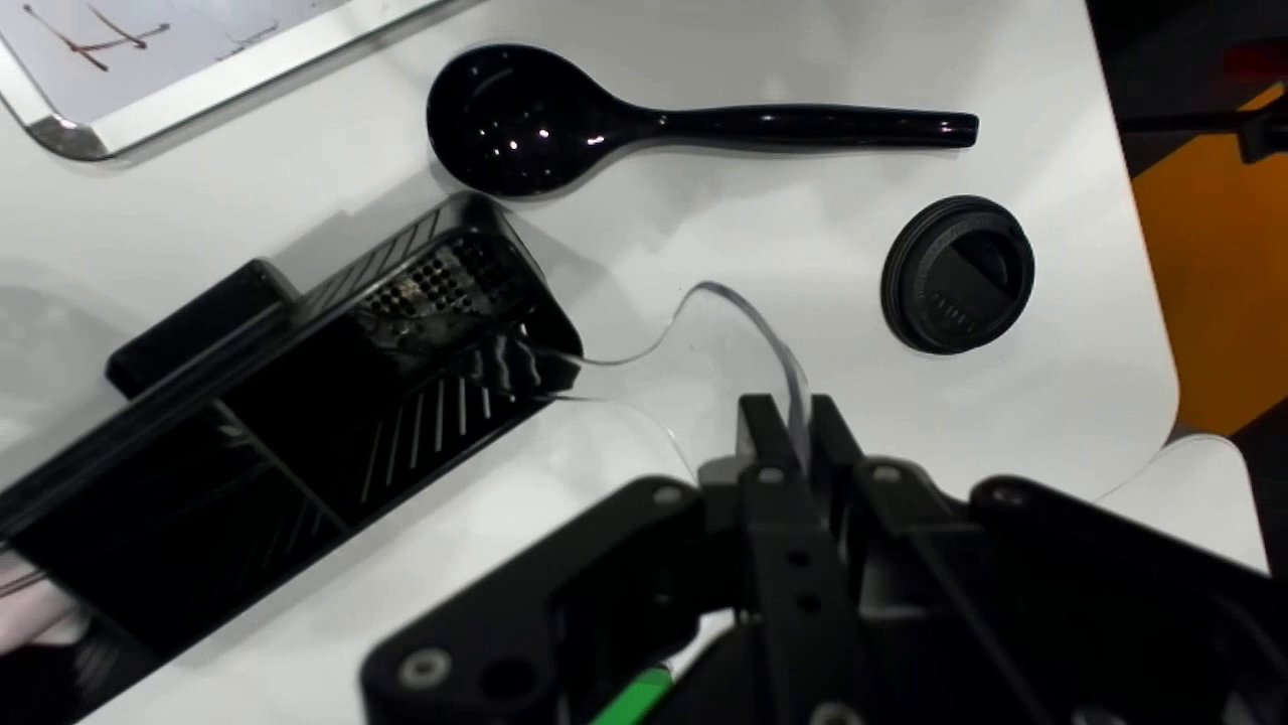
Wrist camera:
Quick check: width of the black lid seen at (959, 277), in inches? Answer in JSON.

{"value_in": 3.0}

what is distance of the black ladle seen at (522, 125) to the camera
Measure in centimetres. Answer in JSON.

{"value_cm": 29.0}

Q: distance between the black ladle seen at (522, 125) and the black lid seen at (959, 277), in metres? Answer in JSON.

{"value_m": 0.218}

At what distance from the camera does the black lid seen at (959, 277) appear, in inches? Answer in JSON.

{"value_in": 14.1}

